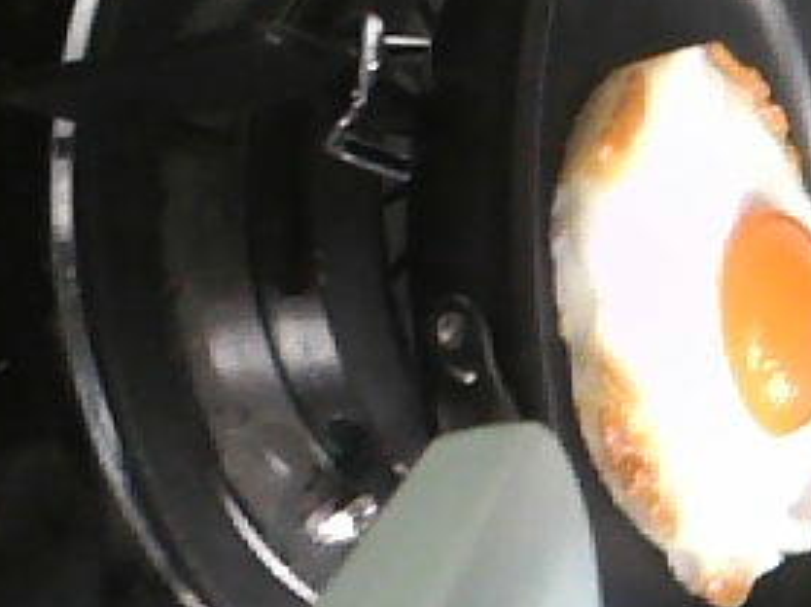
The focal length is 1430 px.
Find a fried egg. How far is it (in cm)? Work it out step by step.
Position in the image: (710, 319)
Edges: (645, 59), (755, 584)
Size in the image = sqrt((755 - 645)**2 + (584 - 59)**2) = 536 px
Real size ~ 9.4 cm
Depth = focal length * real size / size in the image = 1430 * 9.4 / 536 = 25.1 cm
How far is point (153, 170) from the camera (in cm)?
21.2
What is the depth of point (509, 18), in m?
0.17
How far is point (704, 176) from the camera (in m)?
0.24
